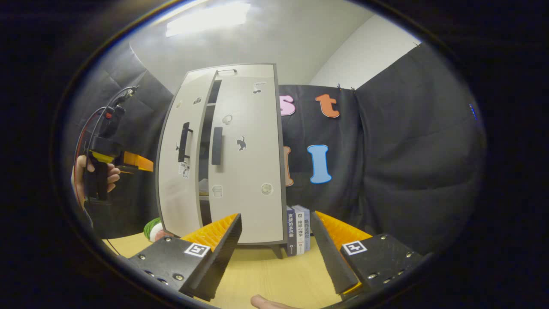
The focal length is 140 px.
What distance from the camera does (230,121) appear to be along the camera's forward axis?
1.689ft

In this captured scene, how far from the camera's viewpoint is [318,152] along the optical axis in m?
1.012

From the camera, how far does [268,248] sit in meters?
0.525

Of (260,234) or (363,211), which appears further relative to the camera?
(363,211)

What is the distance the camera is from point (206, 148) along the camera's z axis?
77.1cm

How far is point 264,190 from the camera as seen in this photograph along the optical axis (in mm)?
472

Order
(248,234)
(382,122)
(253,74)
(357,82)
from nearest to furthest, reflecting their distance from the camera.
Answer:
(248,234) → (253,74) → (382,122) → (357,82)

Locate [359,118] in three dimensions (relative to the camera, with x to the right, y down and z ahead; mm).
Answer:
(779, -412, 1047)

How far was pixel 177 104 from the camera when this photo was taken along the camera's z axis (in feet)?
1.626

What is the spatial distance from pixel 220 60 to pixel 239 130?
6.488 feet

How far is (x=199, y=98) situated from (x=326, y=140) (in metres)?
0.936

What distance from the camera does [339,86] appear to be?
3.827 ft

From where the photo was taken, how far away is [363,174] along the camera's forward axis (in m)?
1.003

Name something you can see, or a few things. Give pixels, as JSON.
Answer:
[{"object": "table", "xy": [274, 274]}]

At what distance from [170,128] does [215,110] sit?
0.774ft

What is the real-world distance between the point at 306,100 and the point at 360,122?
1.811 feet

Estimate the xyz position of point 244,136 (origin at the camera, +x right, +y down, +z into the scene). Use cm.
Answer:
(-11.6, -9.0, 50.5)
